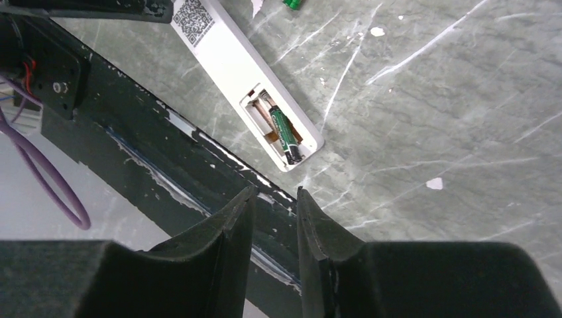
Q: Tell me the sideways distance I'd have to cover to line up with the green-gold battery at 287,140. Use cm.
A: right: 0.7 cm
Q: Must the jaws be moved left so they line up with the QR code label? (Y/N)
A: Y
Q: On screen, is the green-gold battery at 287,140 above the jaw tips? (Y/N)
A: Y
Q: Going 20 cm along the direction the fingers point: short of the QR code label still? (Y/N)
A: N
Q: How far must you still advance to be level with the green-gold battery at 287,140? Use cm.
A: 5.1 cm
